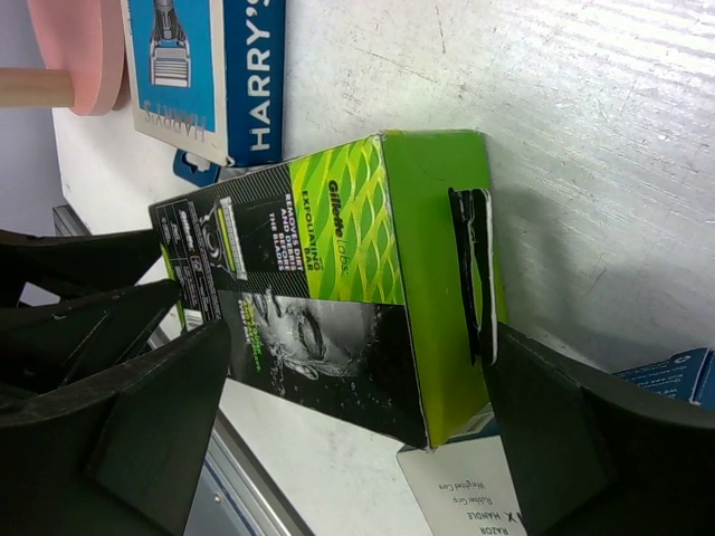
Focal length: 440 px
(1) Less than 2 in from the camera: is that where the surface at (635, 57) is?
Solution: no
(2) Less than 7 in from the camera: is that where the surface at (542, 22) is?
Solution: yes
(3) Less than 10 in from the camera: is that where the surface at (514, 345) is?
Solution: yes
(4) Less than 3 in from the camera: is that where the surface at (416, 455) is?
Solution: no
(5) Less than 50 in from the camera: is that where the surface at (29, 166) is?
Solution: yes
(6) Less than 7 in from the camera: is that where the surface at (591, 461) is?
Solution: yes
